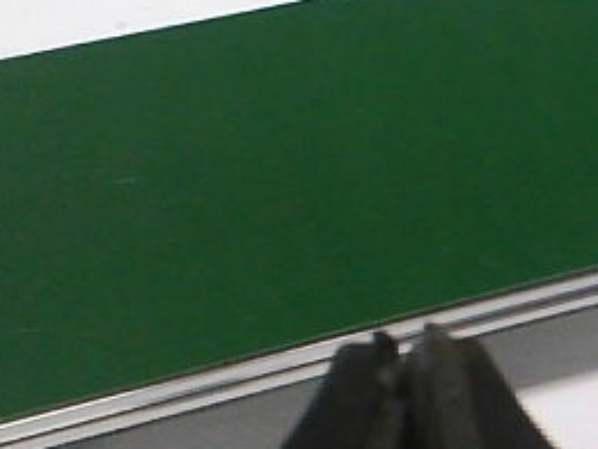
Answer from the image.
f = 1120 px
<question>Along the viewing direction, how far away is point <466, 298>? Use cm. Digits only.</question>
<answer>35.1</answer>
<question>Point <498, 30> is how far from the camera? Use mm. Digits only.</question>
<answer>417</answer>
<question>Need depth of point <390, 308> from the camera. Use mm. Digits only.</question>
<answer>351</answer>
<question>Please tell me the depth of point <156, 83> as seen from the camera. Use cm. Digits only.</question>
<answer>41.5</answer>
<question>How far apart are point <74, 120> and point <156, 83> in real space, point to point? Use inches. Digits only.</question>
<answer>1.3</answer>
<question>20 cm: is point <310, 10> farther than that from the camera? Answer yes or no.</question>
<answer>yes</answer>
